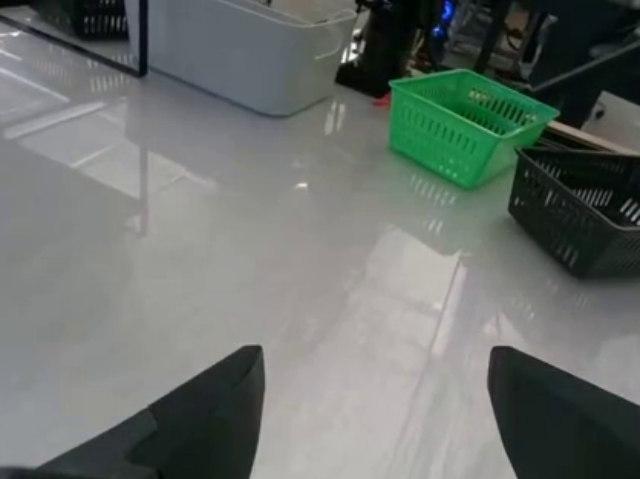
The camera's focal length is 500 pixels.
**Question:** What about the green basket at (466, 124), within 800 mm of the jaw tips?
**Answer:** Yep

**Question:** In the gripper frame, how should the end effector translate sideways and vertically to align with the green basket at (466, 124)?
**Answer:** 95 mm to the right / 37 mm up

